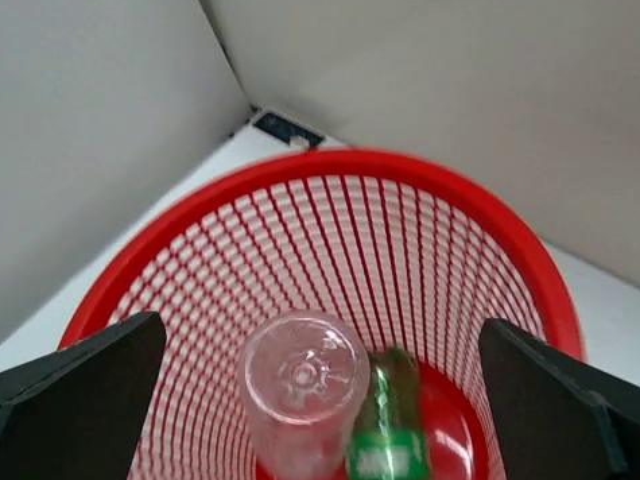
| measured depth of the spot at [198, 96] | 66.8 centimetres |
| depth at the spot at [519, 82] | 38.5 centimetres |
| est. distance the spot at [297, 166] to the spot at [519, 82] | 18.7 centimetres |
| closer: the spot at [58, 43] or the spot at [297, 166] | the spot at [297, 166] |
| the spot at [197, 384] z-depth | 36.4 centimetres |
| depth reading for the spot at [625, 103] | 33.5 centimetres |
| the spot at [515, 318] distance from viewpoint | 26.4 centimetres |
